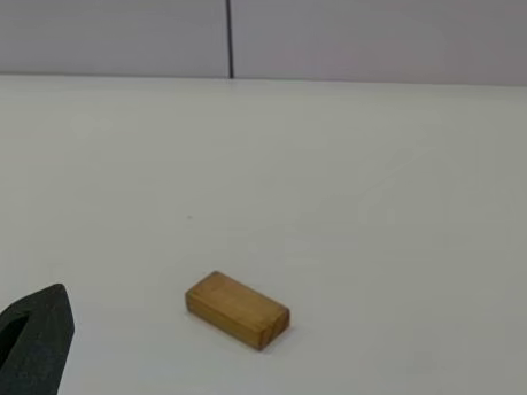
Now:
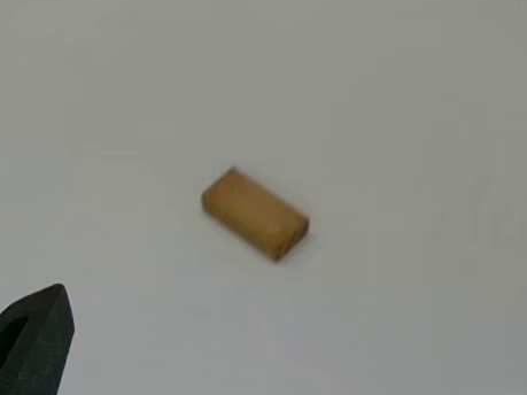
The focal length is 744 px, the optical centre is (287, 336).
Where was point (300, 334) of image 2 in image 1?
out of view
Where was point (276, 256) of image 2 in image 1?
[258, 346]
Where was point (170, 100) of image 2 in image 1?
[157, 227]
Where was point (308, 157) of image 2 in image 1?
[287, 267]
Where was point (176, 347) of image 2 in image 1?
out of view
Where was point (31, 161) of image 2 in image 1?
[23, 277]
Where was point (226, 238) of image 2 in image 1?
[210, 333]
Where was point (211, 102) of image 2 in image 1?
[196, 228]
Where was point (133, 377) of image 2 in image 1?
out of view
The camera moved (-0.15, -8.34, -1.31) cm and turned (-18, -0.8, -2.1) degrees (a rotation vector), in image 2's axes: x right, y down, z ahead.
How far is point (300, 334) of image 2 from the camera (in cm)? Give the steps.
In image 1: out of view, so can't triangulate
Estimated depth ≈ 40.5 cm
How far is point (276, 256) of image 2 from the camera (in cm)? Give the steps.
In image 1: (258, 346)
Lens distortion: small
Corrected for the turn = (258, 346) rotated by (18, 0.8, 2.1) degrees = (271, 104)
Shift in y = 104 − 256 = -152 px
Pixels from centre = 104 − 336 = -232 px
Depth = (focal length × move down − pixels from centre × move ahead) ÷ shift = (744 × (-8.34) − (-232) × (-1.31)) ÷ (-152) = (-6204.96 − 303.92) ÷ (-152) = -6508.88 ÷ (-152) = 42.8 cm
